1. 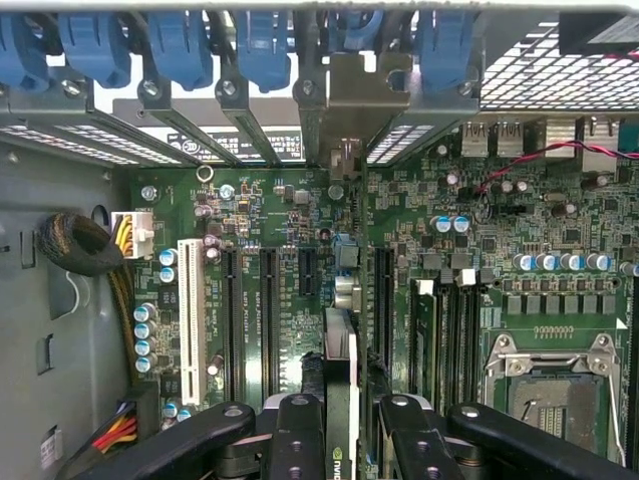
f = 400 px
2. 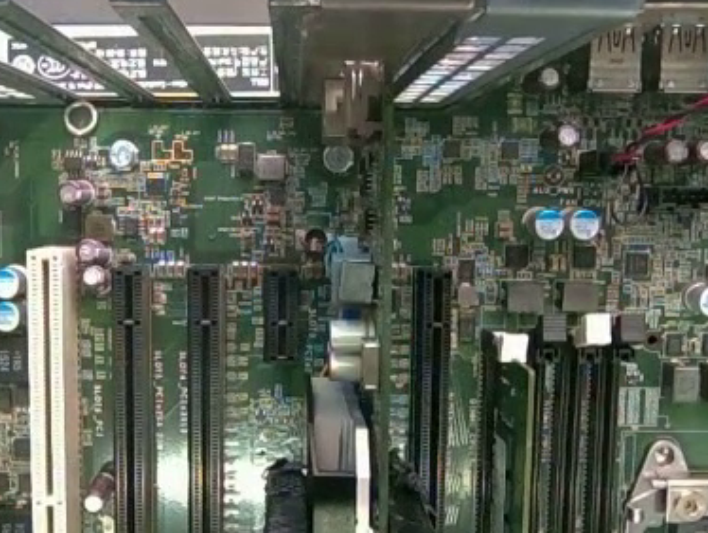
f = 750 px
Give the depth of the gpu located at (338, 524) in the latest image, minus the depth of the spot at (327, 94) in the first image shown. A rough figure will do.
3 centimeters
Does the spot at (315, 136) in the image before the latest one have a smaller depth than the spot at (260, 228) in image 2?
Yes
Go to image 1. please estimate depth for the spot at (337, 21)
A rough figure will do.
9 centimeters
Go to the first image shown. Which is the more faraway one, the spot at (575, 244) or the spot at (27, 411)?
The spot at (575, 244)
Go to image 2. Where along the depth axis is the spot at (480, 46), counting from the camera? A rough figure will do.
12 centimeters
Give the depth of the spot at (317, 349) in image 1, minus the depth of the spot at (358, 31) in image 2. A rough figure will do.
11 centimeters
